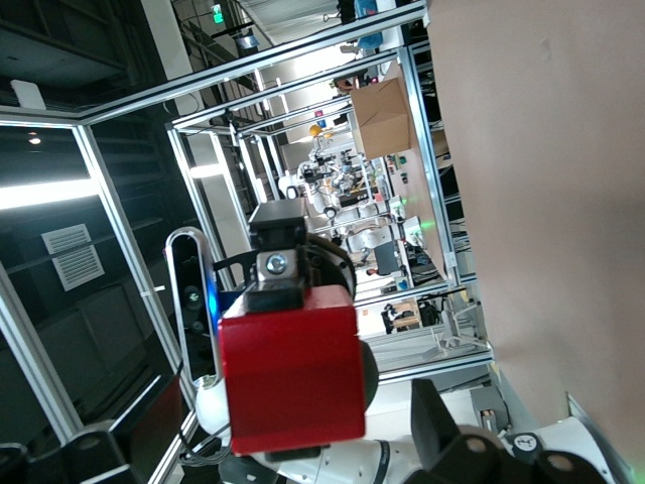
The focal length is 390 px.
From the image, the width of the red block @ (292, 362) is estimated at 2 in.
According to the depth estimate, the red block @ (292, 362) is 6 in from the camera.
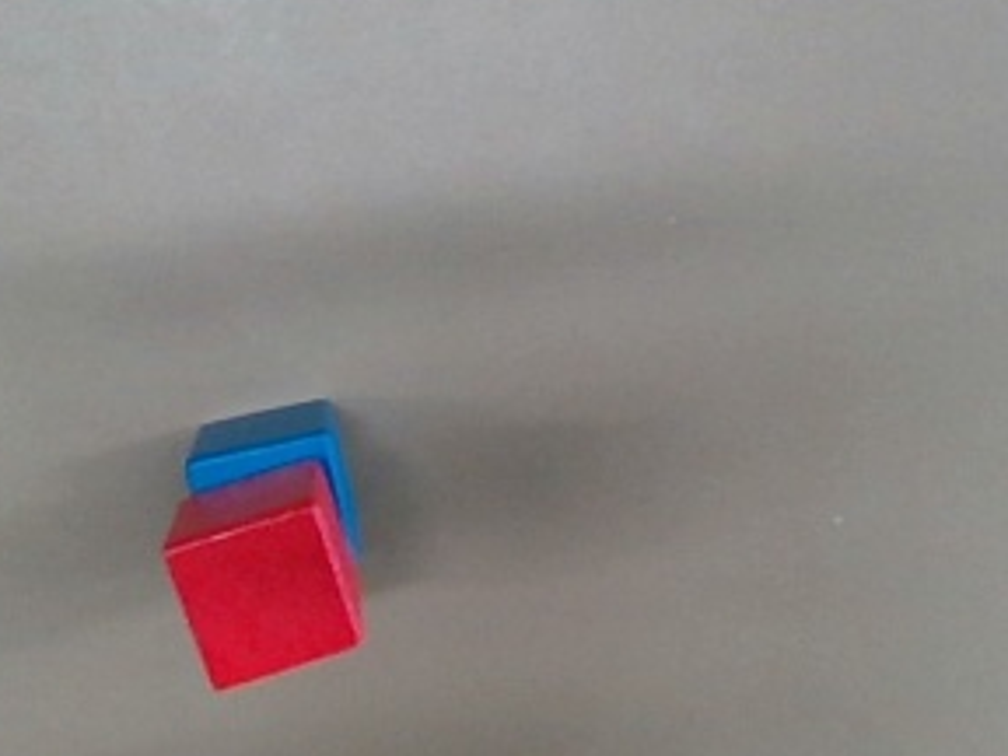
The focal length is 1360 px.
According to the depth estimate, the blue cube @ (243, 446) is 18 in from the camera.
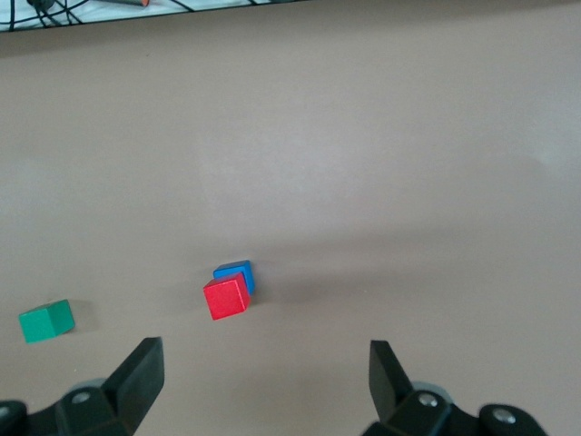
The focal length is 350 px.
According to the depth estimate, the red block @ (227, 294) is 19 in from the camera.
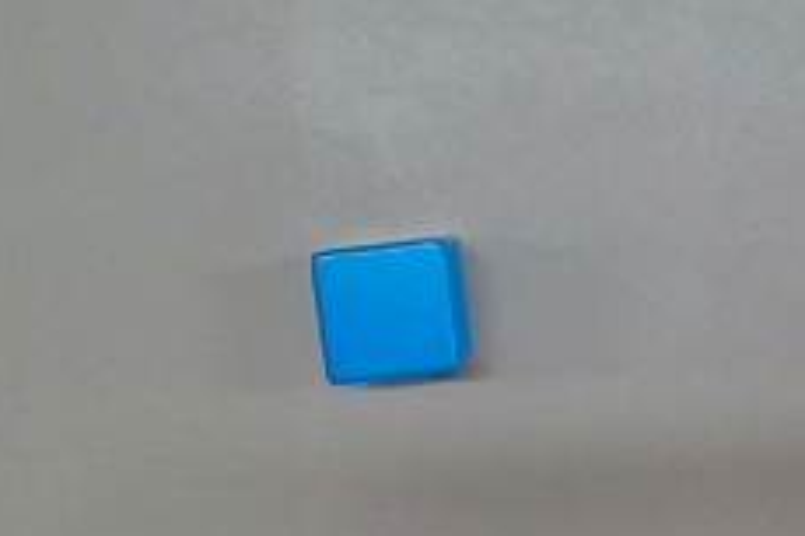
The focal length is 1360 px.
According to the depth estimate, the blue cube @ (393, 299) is 20 in from the camera.
